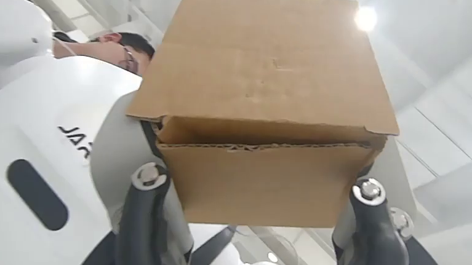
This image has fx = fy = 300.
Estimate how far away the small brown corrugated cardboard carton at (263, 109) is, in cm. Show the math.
Physical size ≈ 8.5 cm
Endpoints: (131, 102), (394, 116)
Size in pixels = √((394 − 131)² + (116 − 102)²) = 263 px
Depth = focal length × physical size ÷ size in pixels = 300 × 8.5 ÷ 263 = 9.7 cm
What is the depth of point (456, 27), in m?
4.410
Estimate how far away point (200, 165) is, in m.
0.100
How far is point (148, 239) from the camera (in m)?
0.075
